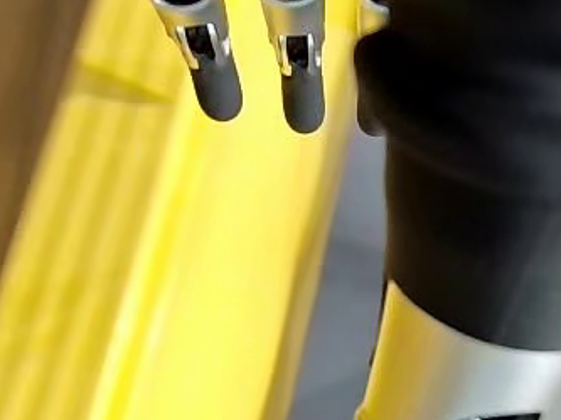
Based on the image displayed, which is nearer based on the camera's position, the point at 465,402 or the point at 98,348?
the point at 465,402

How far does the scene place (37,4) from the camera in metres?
0.448

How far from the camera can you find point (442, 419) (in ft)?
0.247

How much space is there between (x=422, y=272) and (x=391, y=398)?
28mm

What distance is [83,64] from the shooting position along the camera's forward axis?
0.230 m

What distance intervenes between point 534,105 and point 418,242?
22 millimetres

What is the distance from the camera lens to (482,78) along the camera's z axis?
0.059 metres

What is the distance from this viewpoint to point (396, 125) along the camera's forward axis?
65 mm

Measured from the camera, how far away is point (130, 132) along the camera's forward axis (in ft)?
0.723

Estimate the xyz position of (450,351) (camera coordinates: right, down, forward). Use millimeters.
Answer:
(24, 20, 69)

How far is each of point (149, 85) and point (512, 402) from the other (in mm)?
191

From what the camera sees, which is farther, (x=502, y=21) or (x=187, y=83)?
(x=187, y=83)

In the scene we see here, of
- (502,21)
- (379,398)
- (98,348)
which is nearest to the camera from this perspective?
(502,21)

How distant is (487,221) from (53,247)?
0.195 m

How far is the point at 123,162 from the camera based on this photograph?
219 millimetres

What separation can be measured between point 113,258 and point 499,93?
18.1 cm

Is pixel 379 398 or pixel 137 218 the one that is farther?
pixel 137 218

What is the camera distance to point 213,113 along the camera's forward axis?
16.8 cm

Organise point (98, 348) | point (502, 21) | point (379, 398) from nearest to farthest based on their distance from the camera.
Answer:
1. point (502, 21)
2. point (379, 398)
3. point (98, 348)

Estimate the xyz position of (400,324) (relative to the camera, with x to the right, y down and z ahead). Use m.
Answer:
(0.018, 0.018, 0.075)

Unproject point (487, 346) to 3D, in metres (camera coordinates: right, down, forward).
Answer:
(0.028, 0.019, 0.066)

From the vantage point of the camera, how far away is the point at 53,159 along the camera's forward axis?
0.225 m

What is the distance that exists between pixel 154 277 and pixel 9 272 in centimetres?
5.4
